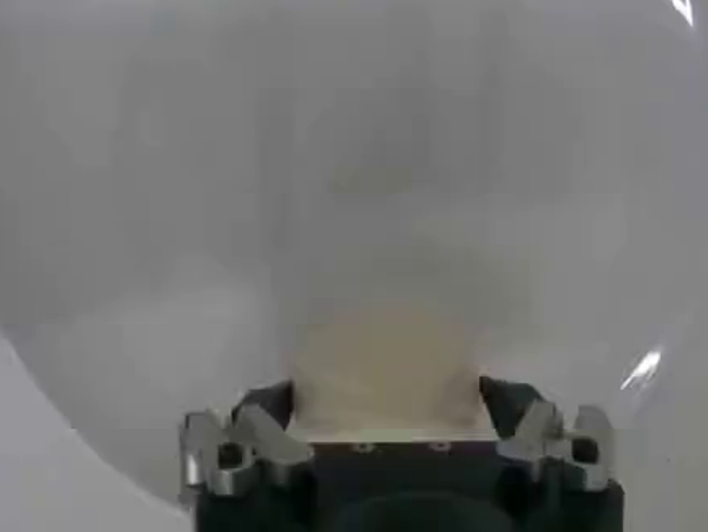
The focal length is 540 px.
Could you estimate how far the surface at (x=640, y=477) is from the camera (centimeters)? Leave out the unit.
27.6

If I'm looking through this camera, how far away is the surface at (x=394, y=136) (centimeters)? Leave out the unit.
22.3

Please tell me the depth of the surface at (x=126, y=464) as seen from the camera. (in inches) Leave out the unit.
7.8

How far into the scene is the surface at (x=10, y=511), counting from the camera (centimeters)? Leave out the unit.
20.3

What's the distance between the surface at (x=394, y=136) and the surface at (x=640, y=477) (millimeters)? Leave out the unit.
219

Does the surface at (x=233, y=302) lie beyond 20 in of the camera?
no

